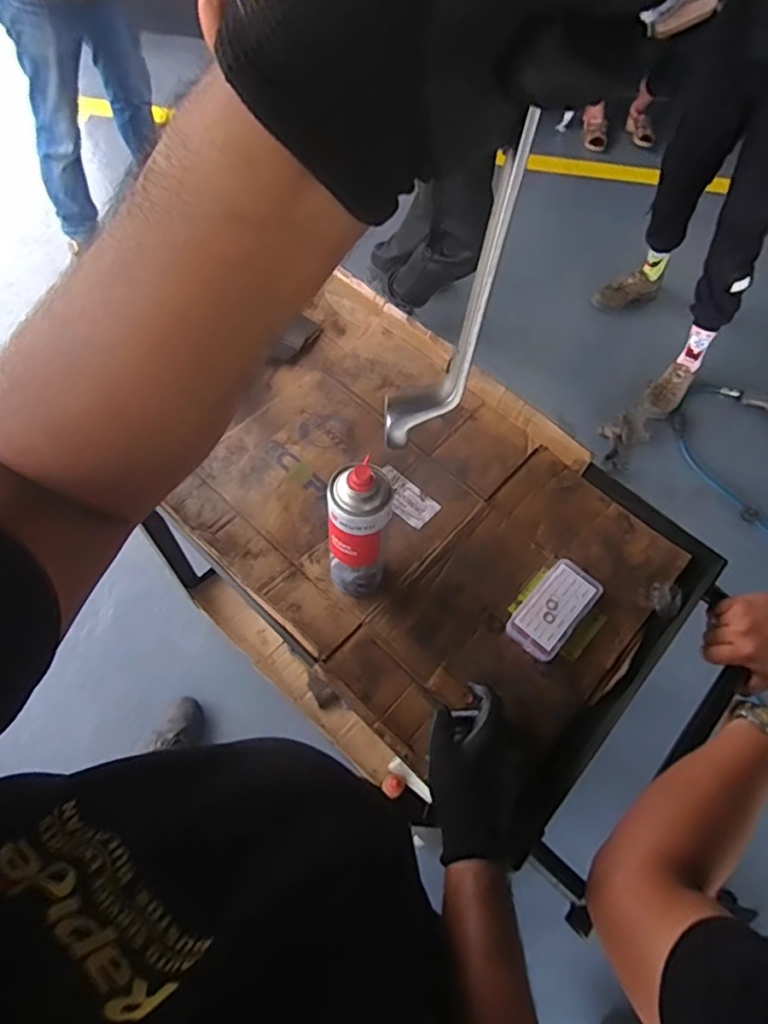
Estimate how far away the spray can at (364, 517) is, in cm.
62.8
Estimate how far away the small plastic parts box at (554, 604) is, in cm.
71.4
